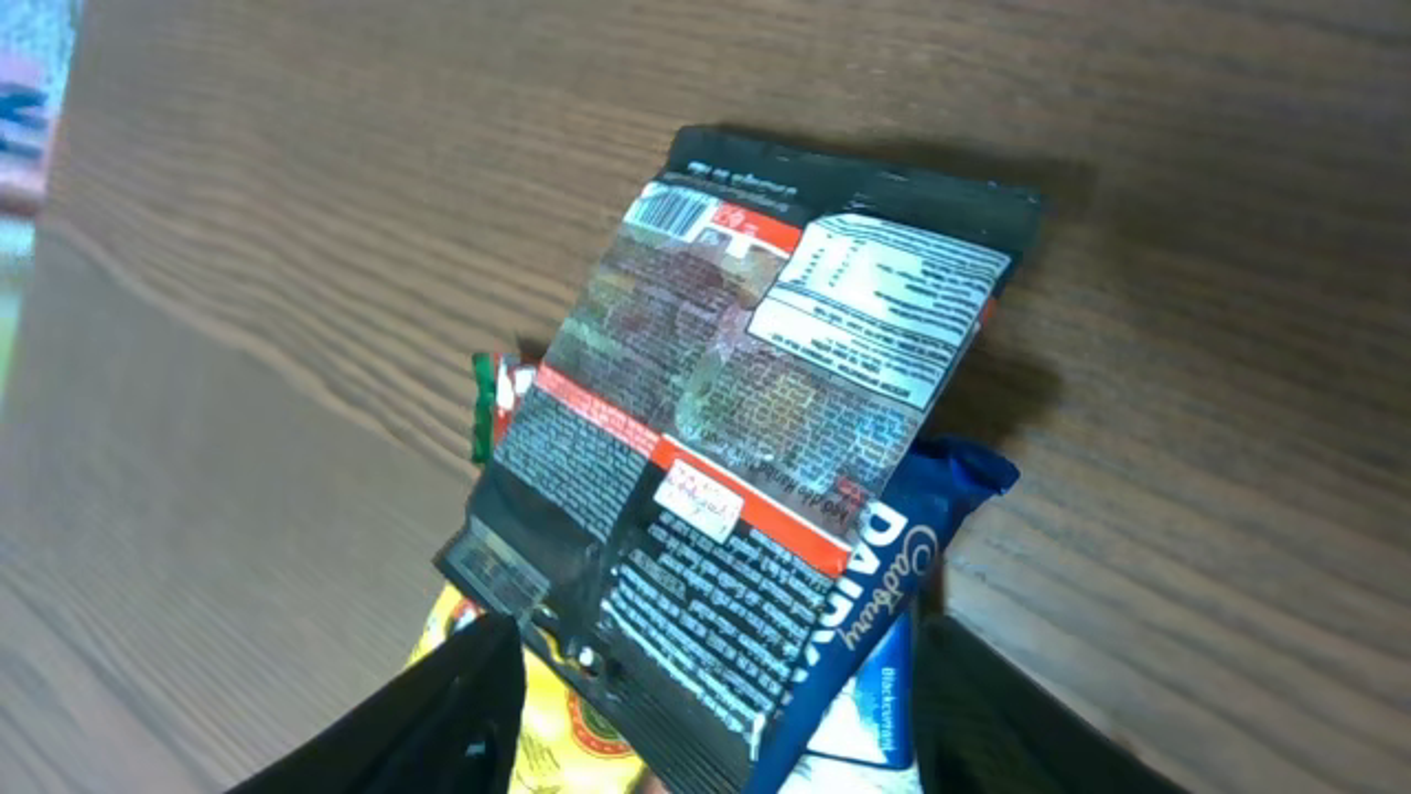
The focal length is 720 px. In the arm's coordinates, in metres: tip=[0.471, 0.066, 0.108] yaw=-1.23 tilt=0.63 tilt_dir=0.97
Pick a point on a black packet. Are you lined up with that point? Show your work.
Black packet: at (750, 420)
Where the gripper would land if lowered straight down: (826, 563)
Gap right in the image ~ -0.022 m
Gap up in the image ~ 0.031 m
Image right, in the arm's axes = (cos(yaw), sin(yaw)) = (cos(-1.23), sin(-1.23)) = (0.334, -0.942)
Image up, in the arm's axes = (-sin(yaw), cos(yaw)) = (0.942, 0.334)
Move = gap right * image right + gap up * image up = -0.022 * (0.334, -0.942) + 0.031 * (0.942, 0.334) = (0.022, 0.031) m
Target = tip + move = (0.471, 0.066) + (0.022, 0.031) = (0.493, 0.097) m
Distance to move = sqrt(0.022**2 + 0.031**2) = 0.038 m
Lined up (within 0.02 m)? 0.038 >= 0.02, so no
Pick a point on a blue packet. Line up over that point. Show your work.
Blue packet: at (896, 629)
Where the gripper would land if lowered straight down: (826, 563)
Gap right in the image ~ 0.012 m
Gap up in the image ~ -0.019 m
Image right, in the arm's axes = (cos(yaw), sin(yaw)) = (cos(-1.23), sin(-1.23)) = (0.334, -0.942)
Image up, in the arm's axes = (-sin(yaw), cos(yaw)) = (0.942, 0.334)
Move = gap right * image right + gap up * image up = 0.012 * (0.334, -0.942) + (-0.019) * (0.942, 0.334) = (-0.014, -0.018) m
Target = tip + move = (0.471, 0.066) + (-0.014, -0.018) = (0.457, 0.048) m
Distance to move = sqrt((-0.014)**2 + (-0.018)**2) = 0.023 m
Lined up before moving (within 0.02 m)? 0.023 >= 0.02, so no
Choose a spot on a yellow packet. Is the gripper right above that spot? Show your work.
Yellow packet: at (541, 728)
Where the gripper would land if lowered straight down: (826, 563)
Gap right in the image ~ -0.082 m
Gap up in the image ~ -0.056 m
Image right, in the arm's axes = (cos(yaw), sin(yaw)) = (cos(-1.23), sin(-1.23)) = (0.334, -0.942)
Image up, in the arm's axes = (-sin(yaw), cos(yaw)) = (0.942, 0.334)
Move = gap right * image right + gap up * image up = -0.082 * (0.334, -0.942) + (-0.056) * (0.942, 0.334) = (-0.080, 0.059) m
Target = tip + move = (0.471, 0.066) + (-0.080, 0.059) = (0.391, 0.125) m
Distance to move = sqrt((-0.080)**2 + 0.059**2) = 0.099 m
Lined up (within 0.02 m)? 0.099 >= 0.02, so no
